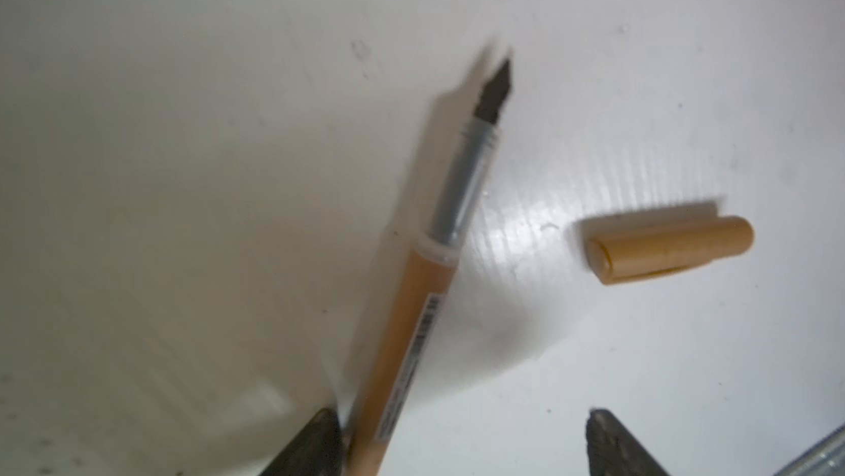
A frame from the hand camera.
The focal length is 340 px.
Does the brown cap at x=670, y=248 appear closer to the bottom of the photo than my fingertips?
No.
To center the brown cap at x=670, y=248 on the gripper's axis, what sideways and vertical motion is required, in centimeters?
right: 6, up: 4
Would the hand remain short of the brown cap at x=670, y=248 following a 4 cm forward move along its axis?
No.
